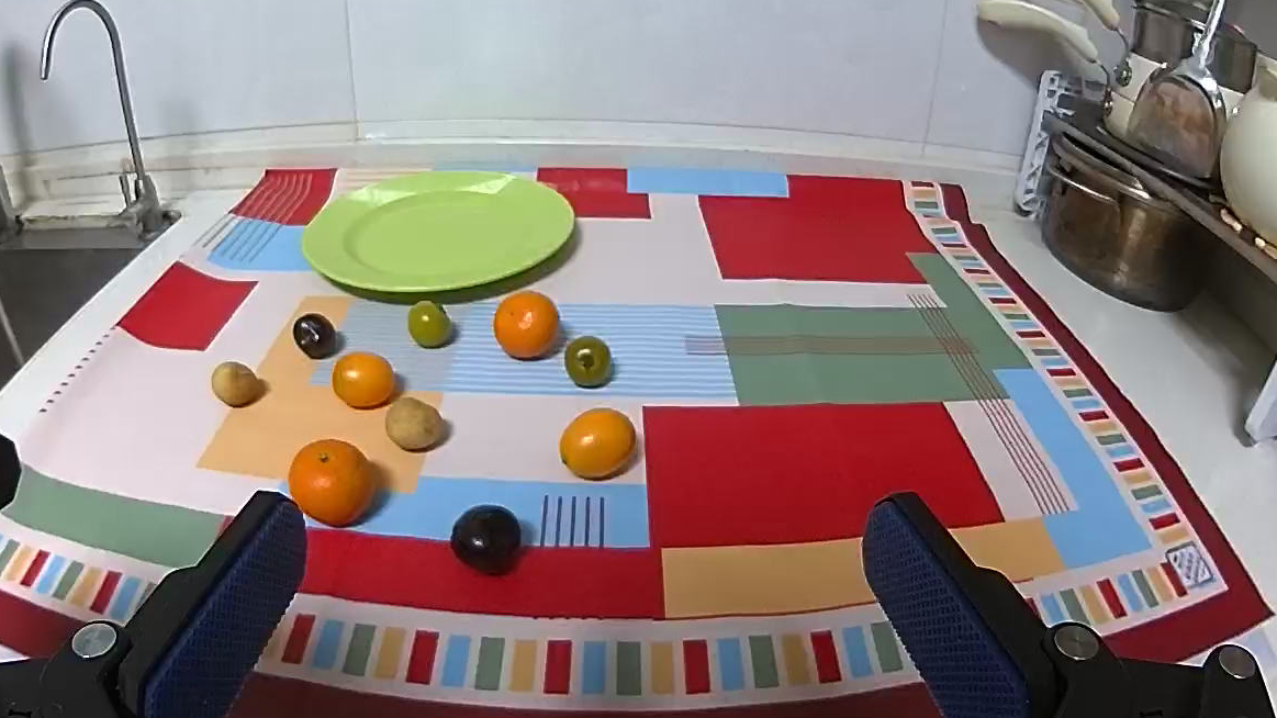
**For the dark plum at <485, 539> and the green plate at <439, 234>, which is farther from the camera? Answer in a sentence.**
Depth comparison of the dark plum at <485, 539> and the green plate at <439, 234>: the farther is the green plate.

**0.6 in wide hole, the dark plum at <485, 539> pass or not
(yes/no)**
no

